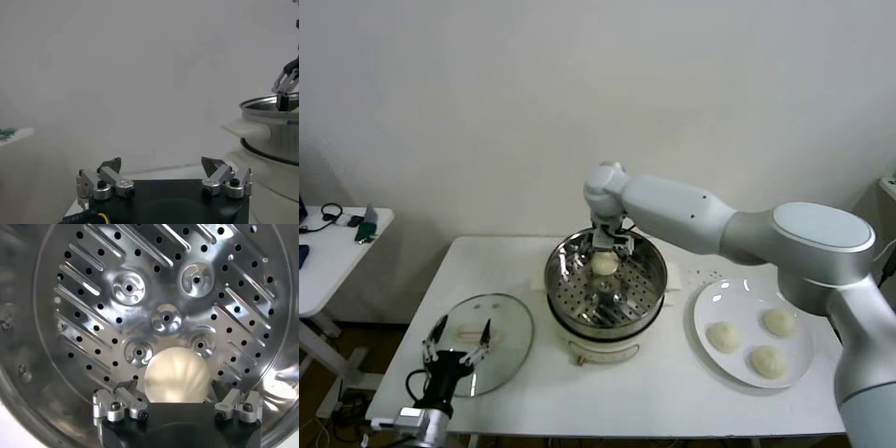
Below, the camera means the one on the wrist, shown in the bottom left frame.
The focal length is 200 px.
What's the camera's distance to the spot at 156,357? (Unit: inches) 8.7 in
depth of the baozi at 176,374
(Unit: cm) 23.0 cm
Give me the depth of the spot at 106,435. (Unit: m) 0.137 m
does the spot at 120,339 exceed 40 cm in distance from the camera no
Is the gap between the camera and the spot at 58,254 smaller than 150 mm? no
